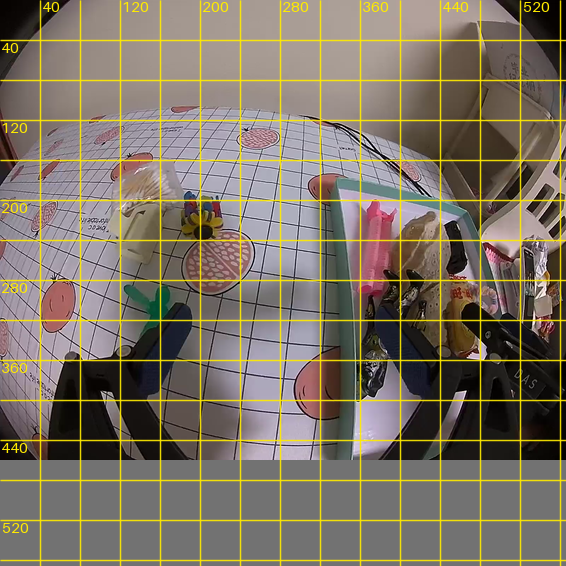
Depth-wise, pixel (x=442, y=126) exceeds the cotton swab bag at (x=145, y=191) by 17.3 centimetres.
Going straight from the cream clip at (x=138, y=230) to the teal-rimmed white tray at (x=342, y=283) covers 18.6 centimetres.
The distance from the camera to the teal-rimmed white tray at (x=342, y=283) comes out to 17.9 centimetres.
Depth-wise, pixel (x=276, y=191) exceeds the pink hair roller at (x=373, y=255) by 6.3 centimetres.
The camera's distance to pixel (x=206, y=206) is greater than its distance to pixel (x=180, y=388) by 5.2 centimetres.
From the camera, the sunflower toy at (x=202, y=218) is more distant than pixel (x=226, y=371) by 3.5 centimetres.
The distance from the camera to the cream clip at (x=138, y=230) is 16.3 centimetres.
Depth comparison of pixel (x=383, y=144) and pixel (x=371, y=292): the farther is pixel (x=383, y=144).
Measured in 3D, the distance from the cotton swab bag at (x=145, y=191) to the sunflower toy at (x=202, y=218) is 8.5 centimetres.
